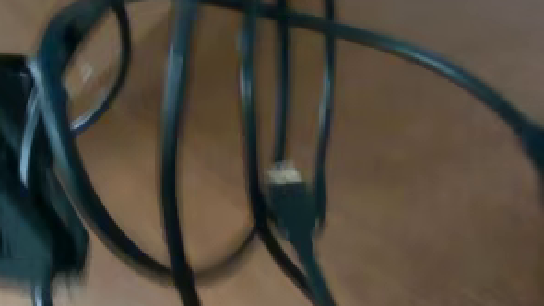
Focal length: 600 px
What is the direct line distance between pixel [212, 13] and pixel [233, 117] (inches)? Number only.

10.5

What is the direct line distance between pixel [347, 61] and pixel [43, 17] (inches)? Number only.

20.4

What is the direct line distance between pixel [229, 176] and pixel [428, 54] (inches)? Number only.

7.1

